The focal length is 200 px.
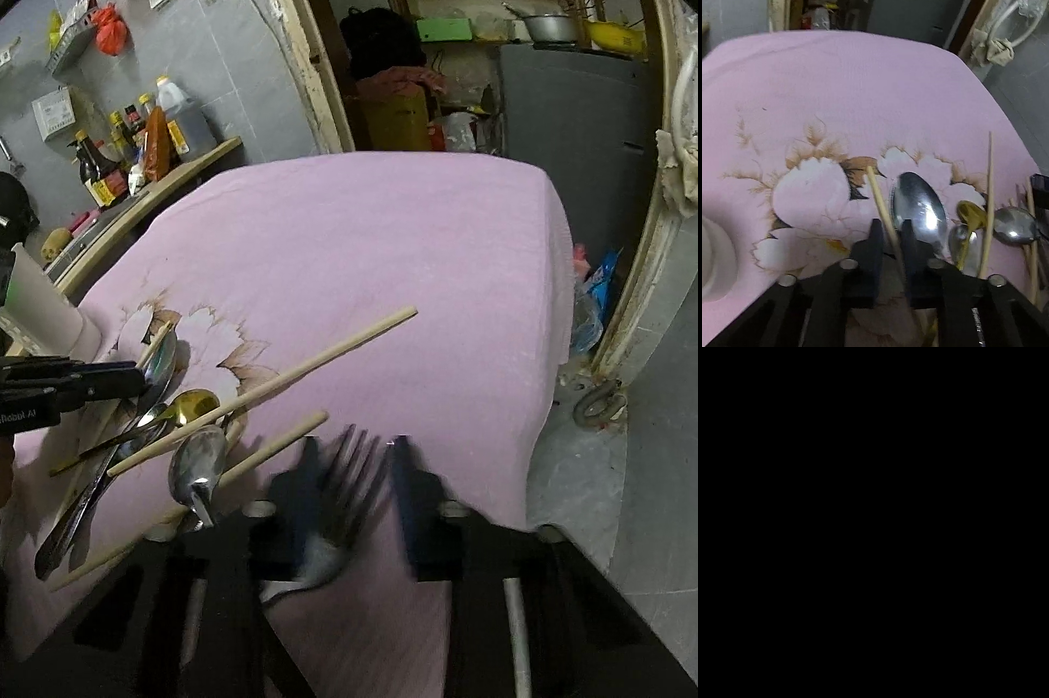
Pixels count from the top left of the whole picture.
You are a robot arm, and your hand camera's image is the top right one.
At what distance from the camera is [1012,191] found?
6.61 inches

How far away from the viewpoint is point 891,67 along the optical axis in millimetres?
231

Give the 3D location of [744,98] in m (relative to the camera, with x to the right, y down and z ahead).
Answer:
(-0.127, -0.071, 0.154)

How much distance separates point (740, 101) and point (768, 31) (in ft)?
1.599

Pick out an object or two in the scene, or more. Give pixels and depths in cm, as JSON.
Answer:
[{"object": "pink flowered cloth", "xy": [835, 83], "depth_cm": 18.9}, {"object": "large steel spoon", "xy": [918, 204], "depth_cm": 12.8}, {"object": "gold spoon", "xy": [971, 214], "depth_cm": 14.1}, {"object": "wooden chopstick", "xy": [881, 201], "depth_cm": 13.3}, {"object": "small steel spoon", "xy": [1015, 226], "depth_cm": 13.1}]

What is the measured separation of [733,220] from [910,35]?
1.124 metres

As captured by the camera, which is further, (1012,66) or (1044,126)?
(1012,66)

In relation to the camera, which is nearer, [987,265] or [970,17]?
[987,265]

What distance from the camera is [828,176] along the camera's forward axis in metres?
0.131

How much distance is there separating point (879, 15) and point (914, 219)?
0.997 metres

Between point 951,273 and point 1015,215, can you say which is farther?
point 1015,215

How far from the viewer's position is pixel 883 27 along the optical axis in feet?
2.646

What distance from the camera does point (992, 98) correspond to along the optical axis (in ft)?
0.870

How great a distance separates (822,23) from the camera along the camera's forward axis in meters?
1.100

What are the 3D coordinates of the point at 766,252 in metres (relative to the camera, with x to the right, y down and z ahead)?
(-0.067, 0.047, 0.103)

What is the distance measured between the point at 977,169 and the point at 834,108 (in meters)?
0.143

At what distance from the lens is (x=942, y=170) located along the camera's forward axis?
0.162 m

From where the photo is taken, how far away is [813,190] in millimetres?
126
